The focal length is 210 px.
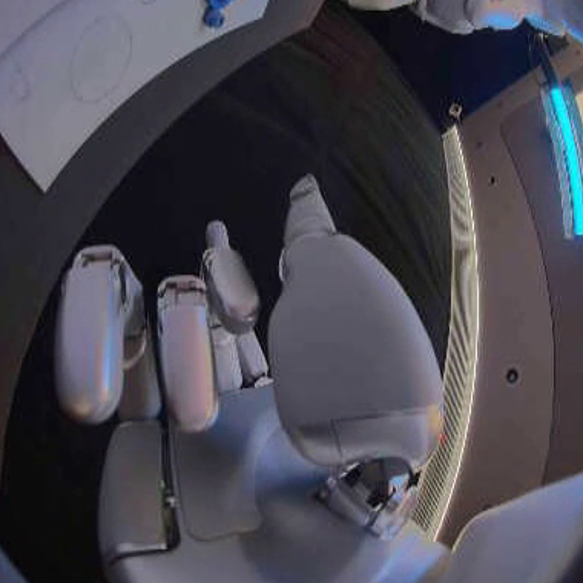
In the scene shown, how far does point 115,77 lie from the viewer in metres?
0.098

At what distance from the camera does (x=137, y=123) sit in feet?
0.548

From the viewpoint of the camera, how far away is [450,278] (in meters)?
1.893

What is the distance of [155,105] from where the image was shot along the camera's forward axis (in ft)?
0.580

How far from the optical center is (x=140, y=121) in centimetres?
17.0

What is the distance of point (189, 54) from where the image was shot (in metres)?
0.165
